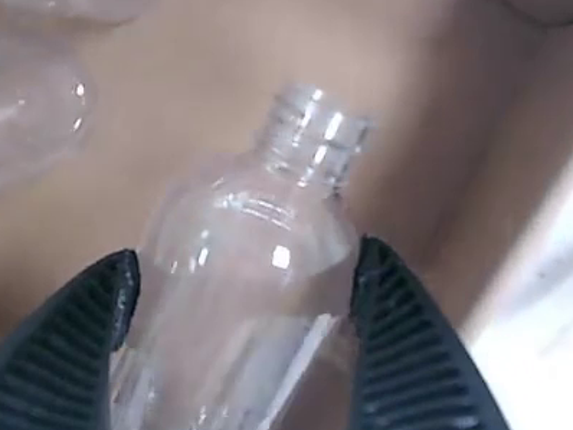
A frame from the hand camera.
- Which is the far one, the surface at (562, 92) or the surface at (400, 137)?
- the surface at (400, 137)
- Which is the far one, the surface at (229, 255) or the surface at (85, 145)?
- the surface at (85, 145)
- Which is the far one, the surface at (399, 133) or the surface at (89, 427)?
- the surface at (399, 133)
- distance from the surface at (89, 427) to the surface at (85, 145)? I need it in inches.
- 5.0 in
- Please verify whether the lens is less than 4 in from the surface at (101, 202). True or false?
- false
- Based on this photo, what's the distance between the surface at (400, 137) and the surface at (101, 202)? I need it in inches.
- 3.7 in
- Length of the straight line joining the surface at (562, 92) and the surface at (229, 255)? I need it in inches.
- 3.5 in
